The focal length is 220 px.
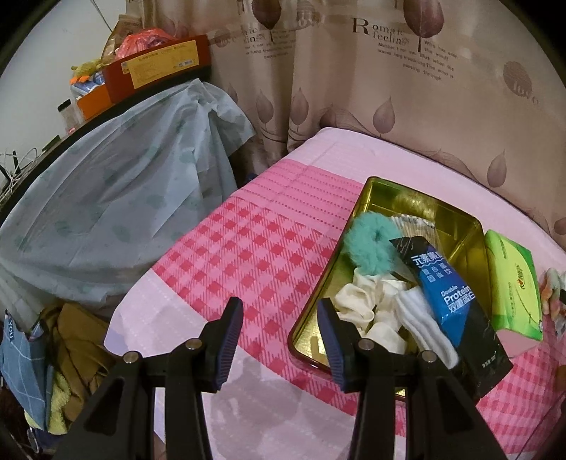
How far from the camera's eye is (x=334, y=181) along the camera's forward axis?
33.4cm

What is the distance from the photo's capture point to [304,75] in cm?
35.7

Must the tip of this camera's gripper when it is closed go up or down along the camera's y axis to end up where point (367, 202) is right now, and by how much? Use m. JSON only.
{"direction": "up", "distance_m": 0.089}

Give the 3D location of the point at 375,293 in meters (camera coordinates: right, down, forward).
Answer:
(0.086, 0.044, 0.178)

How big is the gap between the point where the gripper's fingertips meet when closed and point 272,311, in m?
0.082

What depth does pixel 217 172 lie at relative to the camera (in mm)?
723

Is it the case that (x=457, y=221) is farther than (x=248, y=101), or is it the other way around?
(x=248, y=101)

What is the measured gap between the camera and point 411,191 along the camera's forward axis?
23.8 centimetres

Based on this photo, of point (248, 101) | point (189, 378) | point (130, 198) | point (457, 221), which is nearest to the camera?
point (189, 378)

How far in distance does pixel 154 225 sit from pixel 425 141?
2.555 feet

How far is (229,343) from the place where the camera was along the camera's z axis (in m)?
0.086

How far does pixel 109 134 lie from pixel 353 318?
654 mm

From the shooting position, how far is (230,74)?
0.537 m

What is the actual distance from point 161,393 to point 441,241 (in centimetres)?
38.2

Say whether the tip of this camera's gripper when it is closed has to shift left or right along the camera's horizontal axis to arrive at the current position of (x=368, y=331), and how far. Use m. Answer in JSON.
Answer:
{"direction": "right", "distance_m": 0.074}

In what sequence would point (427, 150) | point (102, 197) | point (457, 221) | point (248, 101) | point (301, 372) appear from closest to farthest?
point (301, 372)
point (457, 221)
point (427, 150)
point (102, 197)
point (248, 101)

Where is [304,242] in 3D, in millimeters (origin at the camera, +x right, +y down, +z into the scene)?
(30, -1, 259)

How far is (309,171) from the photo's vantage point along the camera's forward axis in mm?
355

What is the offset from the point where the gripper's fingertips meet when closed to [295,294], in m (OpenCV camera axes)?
(0.017, 0.017, 0.086)

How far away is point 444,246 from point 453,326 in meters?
0.163

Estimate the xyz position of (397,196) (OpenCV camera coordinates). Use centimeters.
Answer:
(15.7, -6.2, 25.4)

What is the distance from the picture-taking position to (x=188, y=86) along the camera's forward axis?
509 mm

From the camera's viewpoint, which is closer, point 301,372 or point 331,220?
point 301,372

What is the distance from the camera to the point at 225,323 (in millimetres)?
93

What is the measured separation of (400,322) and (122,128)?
0.693 meters

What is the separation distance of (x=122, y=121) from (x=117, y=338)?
53.7 centimetres
